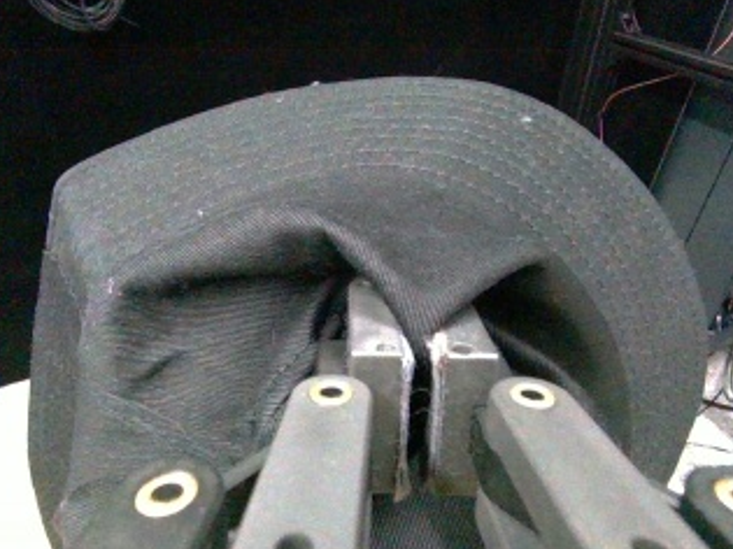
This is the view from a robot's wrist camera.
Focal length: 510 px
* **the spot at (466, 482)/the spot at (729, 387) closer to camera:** The spot at (466, 482).
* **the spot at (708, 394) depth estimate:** 130.4 cm.
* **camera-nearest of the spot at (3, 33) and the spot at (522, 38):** The spot at (3, 33).
